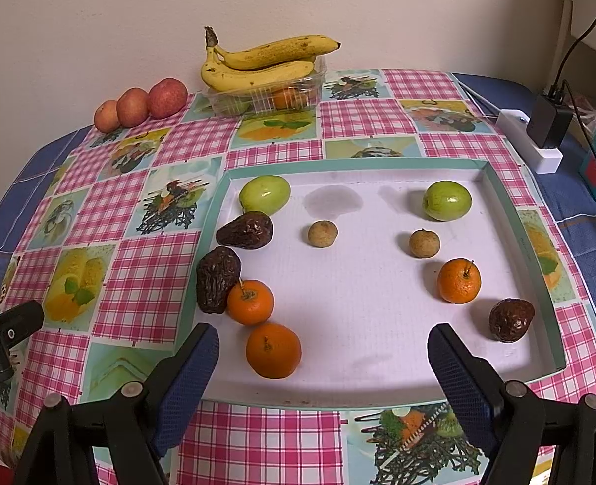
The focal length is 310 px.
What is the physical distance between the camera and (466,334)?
0.674 feet

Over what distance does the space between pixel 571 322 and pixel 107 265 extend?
49.4cm

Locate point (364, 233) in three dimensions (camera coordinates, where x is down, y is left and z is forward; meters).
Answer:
(-0.009, -0.062, 0.279)

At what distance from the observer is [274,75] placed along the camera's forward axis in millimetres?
394

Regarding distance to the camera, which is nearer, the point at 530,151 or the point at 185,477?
the point at 185,477

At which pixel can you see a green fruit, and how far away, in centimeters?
[264,194], 28.5 centimeters

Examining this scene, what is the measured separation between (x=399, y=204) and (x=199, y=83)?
49.4 cm

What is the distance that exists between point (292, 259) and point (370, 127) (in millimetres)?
215

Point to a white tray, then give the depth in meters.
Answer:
[372,302], 0.237 meters

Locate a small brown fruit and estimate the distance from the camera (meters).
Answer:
(321, 234), 0.263 meters

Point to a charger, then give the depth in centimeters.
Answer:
(548, 123), 25.8 centimeters

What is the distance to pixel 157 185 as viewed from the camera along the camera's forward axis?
0.377 metres

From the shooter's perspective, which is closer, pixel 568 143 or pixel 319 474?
pixel 319 474

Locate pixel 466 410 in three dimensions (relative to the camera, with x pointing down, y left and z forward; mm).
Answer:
(50, -49, 69)

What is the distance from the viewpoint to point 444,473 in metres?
0.146

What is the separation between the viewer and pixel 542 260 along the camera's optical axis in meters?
0.231

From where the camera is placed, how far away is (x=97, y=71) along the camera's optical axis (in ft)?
1.636

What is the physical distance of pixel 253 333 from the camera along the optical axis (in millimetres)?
206

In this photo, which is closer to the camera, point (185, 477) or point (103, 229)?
point (185, 477)

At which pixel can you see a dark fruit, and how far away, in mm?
[511,319], 177 mm

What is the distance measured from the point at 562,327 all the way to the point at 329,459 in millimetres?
230

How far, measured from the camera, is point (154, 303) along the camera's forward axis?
0.885 feet
